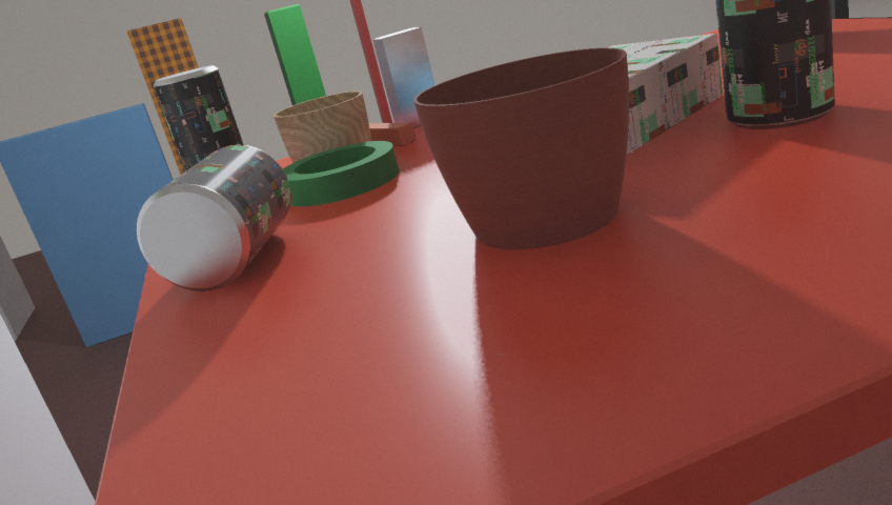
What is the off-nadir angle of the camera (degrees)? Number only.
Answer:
69
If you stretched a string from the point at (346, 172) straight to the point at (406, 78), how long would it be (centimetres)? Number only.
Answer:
25
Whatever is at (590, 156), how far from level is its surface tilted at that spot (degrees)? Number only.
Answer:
79
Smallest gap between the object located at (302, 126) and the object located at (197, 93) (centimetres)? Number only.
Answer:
5
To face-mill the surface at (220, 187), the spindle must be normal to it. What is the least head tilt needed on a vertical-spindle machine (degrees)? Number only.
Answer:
42
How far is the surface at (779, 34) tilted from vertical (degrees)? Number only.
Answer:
0
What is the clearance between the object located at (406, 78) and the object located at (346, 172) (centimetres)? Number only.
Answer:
13
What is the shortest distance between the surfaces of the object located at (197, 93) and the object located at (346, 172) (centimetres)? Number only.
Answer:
10
